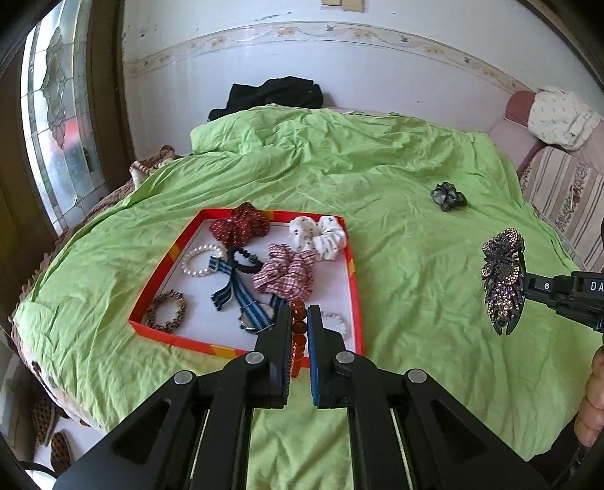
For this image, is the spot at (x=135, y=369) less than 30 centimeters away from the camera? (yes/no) Yes
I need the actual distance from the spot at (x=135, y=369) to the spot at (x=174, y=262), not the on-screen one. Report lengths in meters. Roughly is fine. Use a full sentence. From the spot at (x=135, y=369) to the spot at (x=174, y=262) it is 0.18 meters.
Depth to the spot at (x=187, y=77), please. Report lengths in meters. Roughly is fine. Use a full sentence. The camera is separated from the spot at (x=187, y=77) by 0.74 meters.
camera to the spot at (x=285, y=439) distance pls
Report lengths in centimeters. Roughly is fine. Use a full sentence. The spot at (x=285, y=439) is at a depth of 16 centimeters.
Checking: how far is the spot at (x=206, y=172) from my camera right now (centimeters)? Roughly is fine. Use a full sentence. The distance between the lens and the spot at (x=206, y=172) is 56 centimeters.
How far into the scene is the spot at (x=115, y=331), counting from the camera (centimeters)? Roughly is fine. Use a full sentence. The spot at (x=115, y=331) lies at roughly 21 centimeters from the camera.
